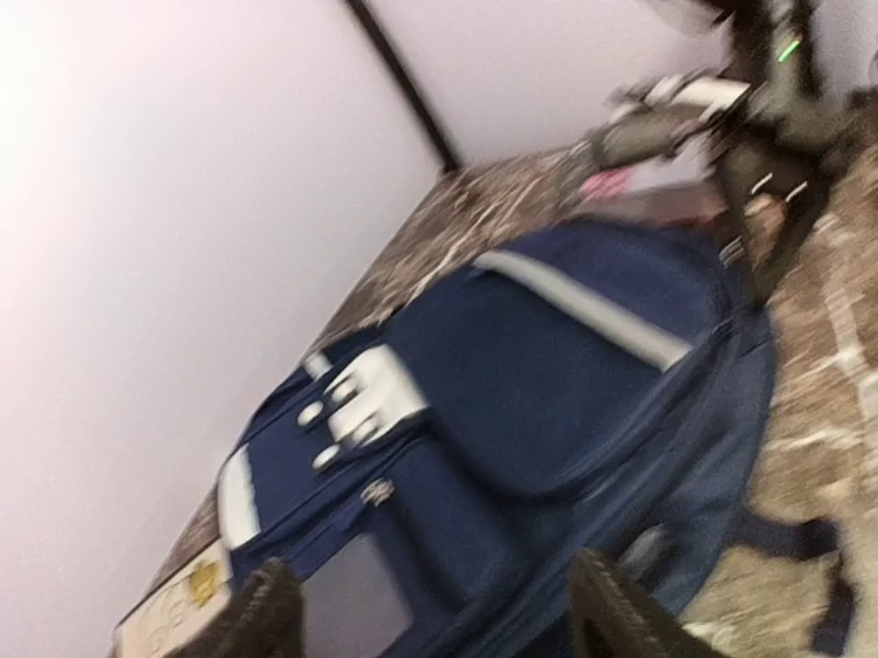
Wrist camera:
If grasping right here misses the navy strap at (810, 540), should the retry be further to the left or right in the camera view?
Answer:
right
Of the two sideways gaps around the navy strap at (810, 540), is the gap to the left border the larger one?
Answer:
yes
